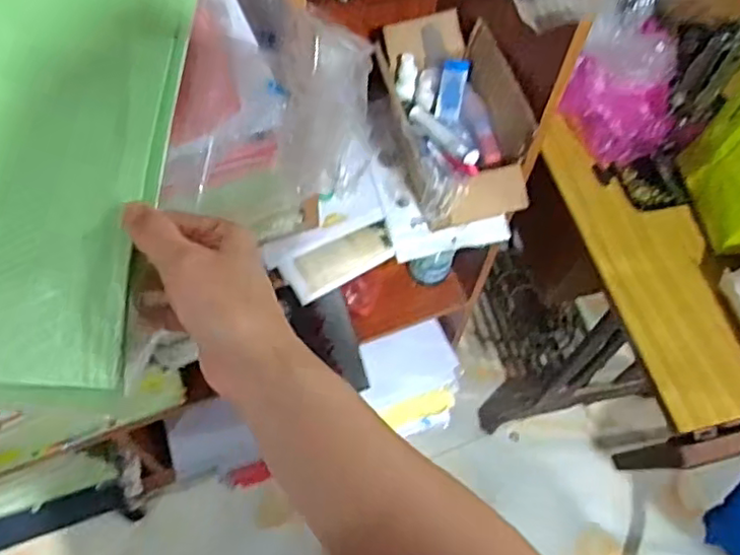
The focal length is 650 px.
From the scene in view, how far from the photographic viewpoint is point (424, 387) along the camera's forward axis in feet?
4.242

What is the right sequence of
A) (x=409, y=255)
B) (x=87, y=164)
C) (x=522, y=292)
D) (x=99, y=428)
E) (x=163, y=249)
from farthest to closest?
(x=522, y=292) > (x=99, y=428) > (x=409, y=255) > (x=87, y=164) > (x=163, y=249)

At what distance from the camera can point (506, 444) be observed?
144.9 centimetres

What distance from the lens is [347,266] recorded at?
30.78 inches

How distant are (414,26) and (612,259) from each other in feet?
1.192

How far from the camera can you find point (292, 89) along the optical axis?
43.9 cm

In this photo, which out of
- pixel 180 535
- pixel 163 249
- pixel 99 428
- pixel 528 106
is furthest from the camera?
pixel 180 535

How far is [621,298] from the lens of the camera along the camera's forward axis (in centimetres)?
75.9

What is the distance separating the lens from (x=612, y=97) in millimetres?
804

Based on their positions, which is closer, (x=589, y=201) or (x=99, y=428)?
(x=589, y=201)

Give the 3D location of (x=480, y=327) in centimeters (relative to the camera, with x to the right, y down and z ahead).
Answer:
(26.2, 11.5, 157.0)

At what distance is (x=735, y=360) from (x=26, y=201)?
695mm

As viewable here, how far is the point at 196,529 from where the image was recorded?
1339mm

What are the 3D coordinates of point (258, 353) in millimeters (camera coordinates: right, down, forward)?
(-55, 36, 317)

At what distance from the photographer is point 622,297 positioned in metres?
0.758

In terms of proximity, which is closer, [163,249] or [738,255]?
[163,249]

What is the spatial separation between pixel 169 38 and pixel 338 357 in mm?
651

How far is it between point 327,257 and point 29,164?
17.54 inches

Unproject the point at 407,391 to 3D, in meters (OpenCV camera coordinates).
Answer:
(0.072, 0.221, 1.301)

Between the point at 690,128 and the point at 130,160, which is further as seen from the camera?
the point at 690,128

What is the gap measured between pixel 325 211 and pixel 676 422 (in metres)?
0.456

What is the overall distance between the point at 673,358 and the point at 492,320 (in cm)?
82.7

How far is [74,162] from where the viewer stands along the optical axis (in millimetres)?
369
